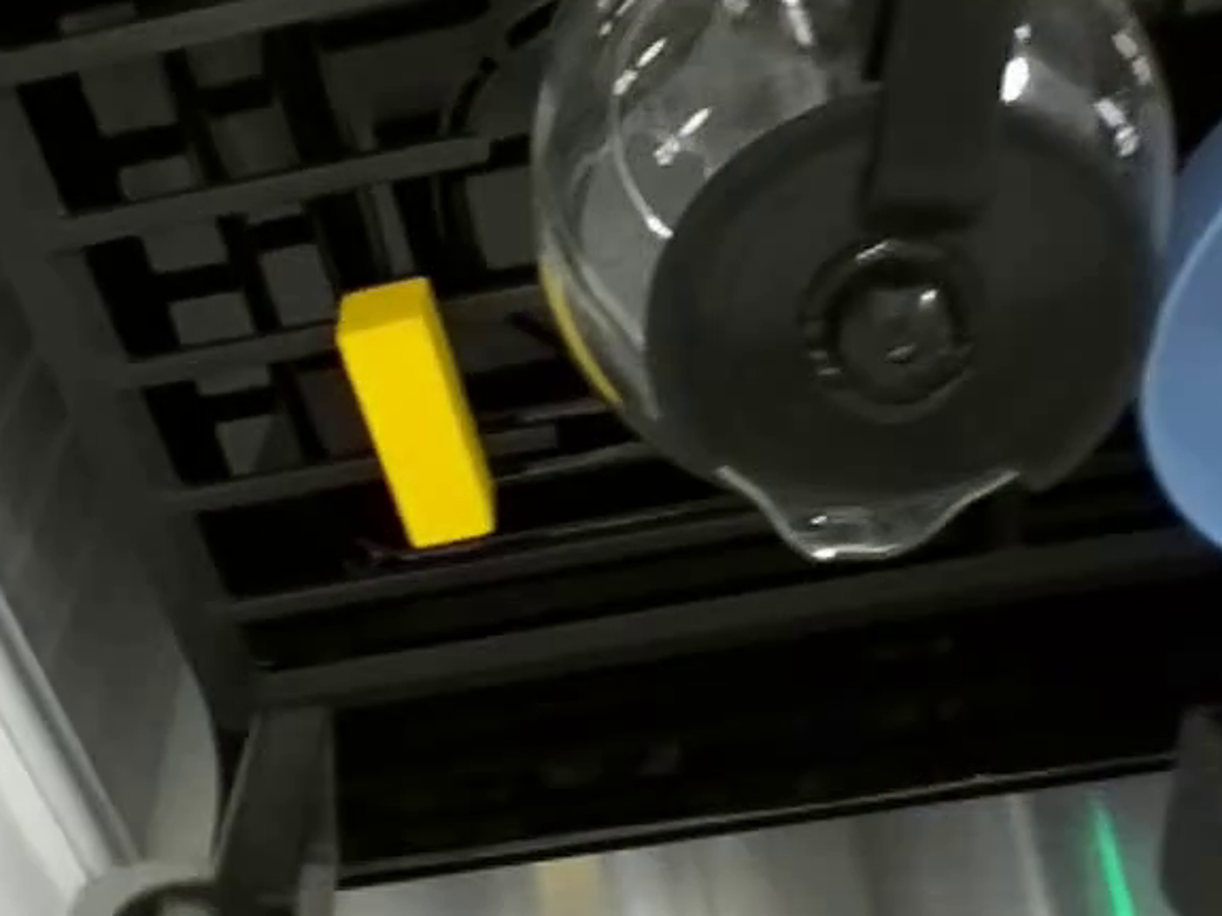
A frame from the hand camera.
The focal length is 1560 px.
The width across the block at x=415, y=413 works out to 3.2 centimetres.
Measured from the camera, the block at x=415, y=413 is 46.8 centimetres away.
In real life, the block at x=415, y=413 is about 8.6 centimetres long.
